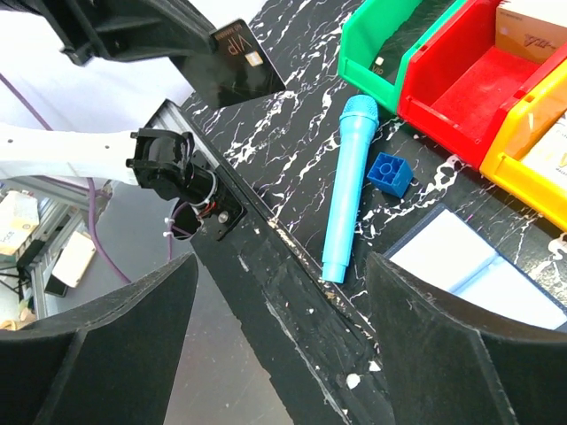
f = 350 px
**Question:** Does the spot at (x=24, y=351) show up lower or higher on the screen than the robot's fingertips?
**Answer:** lower

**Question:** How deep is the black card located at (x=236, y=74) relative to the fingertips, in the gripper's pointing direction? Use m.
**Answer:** 0.153

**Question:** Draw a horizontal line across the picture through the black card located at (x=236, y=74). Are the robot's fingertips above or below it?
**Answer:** below

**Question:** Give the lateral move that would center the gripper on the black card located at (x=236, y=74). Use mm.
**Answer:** left by 32

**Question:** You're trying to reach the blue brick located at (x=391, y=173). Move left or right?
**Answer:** right

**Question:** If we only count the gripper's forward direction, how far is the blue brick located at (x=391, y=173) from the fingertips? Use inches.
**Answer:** 7.8

